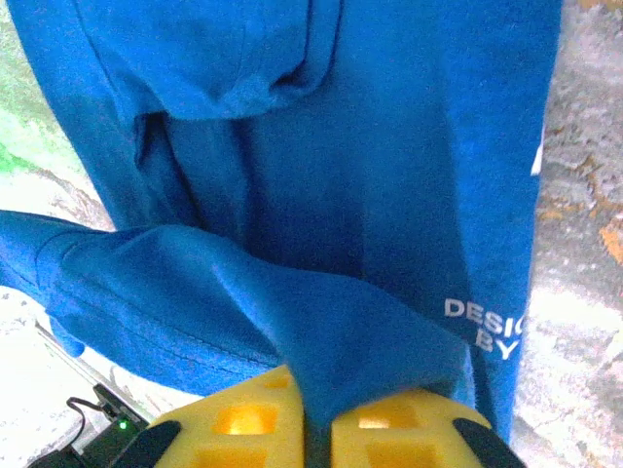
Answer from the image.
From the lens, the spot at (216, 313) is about 12.9 cm away.
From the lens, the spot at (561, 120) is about 9.0 cm away.
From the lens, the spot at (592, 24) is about 8.0 cm away.
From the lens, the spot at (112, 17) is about 14.9 cm away.
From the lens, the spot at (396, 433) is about 6.0 cm away.
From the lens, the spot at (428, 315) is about 13.0 cm away.
